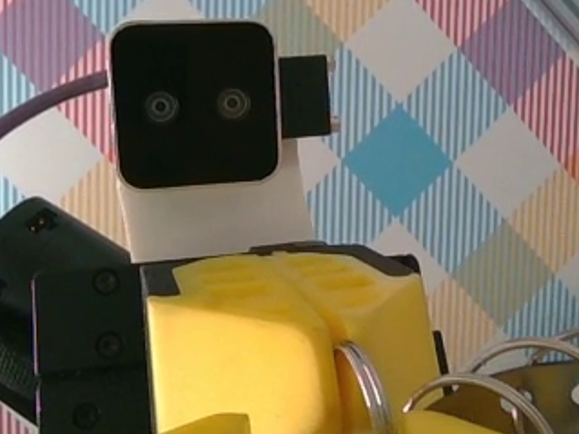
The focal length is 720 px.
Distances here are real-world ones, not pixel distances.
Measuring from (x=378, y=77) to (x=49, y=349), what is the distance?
633 millimetres

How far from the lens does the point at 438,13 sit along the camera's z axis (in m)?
0.750

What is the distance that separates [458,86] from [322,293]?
67.9 cm

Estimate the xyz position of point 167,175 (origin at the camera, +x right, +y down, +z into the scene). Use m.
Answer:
(-0.031, -0.011, 0.183)

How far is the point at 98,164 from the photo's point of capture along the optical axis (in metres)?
0.742

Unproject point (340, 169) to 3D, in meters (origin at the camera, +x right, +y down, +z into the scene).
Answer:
(0.055, -0.051, 0.764)

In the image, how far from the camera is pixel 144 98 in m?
0.179

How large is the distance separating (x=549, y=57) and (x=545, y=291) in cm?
26.1

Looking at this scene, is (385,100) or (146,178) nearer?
(146,178)

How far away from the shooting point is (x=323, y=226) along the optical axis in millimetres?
770

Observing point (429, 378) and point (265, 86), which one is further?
point (265, 86)

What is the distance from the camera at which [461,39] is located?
0.756 metres

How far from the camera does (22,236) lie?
246 millimetres

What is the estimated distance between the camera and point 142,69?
17.7cm

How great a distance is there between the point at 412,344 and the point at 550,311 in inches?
29.21

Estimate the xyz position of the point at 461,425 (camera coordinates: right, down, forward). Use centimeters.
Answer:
(2.0, 2.5, 8.5)

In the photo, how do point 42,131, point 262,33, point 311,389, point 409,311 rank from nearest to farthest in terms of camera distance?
point 311,389 < point 409,311 < point 262,33 < point 42,131

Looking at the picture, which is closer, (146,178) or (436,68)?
(146,178)

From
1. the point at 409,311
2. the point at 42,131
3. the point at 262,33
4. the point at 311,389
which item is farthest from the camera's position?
the point at 42,131

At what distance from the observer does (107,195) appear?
74.5cm

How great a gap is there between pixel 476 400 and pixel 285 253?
0.184 feet

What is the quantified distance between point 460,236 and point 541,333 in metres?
0.149

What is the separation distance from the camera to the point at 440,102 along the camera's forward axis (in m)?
0.763
